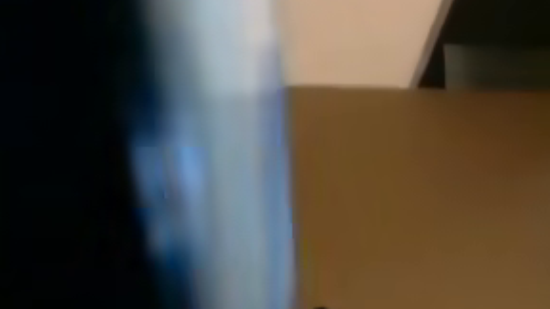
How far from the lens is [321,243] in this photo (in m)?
0.970

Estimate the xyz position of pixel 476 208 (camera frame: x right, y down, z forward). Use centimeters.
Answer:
(31.3, 8.4, 96.4)

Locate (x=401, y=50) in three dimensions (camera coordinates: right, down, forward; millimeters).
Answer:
(188, -154, 909)

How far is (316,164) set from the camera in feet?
3.300

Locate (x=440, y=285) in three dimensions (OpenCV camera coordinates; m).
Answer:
(0.248, 0.195, 0.937)

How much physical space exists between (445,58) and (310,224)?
363 millimetres

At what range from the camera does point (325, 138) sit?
101.6cm

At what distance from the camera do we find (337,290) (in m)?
0.949

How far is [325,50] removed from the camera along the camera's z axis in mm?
924

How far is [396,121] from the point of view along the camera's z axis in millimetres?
1013

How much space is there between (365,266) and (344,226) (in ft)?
0.226

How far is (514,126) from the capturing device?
3.255 feet

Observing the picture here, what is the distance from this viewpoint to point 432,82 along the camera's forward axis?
102.7cm

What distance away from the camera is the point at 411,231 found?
963 mm
